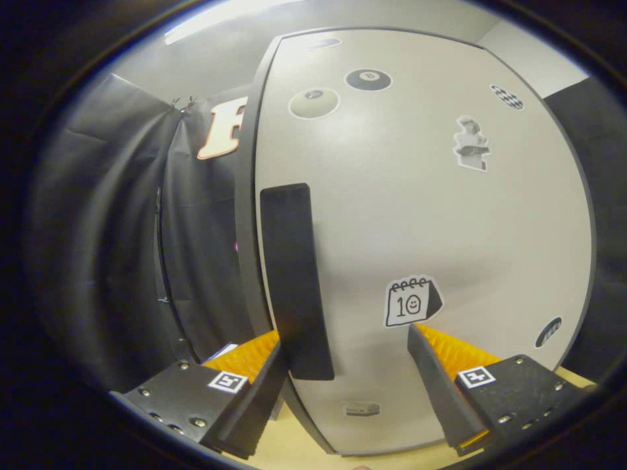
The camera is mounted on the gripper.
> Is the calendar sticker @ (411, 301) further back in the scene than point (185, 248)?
No
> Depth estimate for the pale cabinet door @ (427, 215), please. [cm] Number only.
13.0
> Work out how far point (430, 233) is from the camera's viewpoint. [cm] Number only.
12.9
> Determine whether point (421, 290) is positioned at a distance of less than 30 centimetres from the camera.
Yes
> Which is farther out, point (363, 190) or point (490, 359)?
point (363, 190)
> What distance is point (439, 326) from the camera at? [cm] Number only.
12.2
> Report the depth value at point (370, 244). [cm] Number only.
13.6
